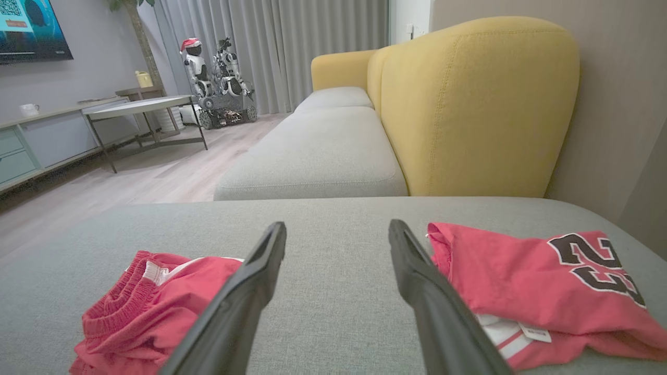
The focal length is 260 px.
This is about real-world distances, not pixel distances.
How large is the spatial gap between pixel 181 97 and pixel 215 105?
1.15 m

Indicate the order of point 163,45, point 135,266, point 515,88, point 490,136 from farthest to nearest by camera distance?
1. point 163,45
2. point 490,136
3. point 515,88
4. point 135,266

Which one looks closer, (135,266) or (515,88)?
(135,266)

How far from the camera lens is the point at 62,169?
220.4cm

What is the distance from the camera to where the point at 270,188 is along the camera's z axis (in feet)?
2.31

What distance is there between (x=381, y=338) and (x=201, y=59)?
4.05 meters

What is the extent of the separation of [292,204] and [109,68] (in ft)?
10.77

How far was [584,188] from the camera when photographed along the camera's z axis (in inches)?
20.45

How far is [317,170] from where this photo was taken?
28.48 inches

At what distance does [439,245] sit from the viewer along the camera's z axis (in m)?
0.30

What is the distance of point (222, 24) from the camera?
3.26 m

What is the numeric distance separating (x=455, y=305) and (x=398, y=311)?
22.5 centimetres

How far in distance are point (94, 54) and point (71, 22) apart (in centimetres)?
29.0

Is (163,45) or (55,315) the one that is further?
(163,45)

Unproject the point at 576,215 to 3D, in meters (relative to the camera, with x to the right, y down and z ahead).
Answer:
(0.420, 0.013, 0.430)

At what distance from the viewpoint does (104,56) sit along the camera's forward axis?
2449mm

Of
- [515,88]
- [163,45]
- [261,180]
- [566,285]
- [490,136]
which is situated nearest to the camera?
[566,285]

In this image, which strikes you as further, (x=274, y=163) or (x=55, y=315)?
(x=274, y=163)

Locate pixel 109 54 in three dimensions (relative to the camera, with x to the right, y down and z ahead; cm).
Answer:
(-227.9, -157.0, 250.0)

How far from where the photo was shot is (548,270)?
0.27 metres

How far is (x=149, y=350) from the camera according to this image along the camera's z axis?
0.23 meters

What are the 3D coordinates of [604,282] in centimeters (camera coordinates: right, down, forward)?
(26.6, 7.2, 23.9)

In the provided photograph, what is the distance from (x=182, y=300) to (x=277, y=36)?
153.41 inches
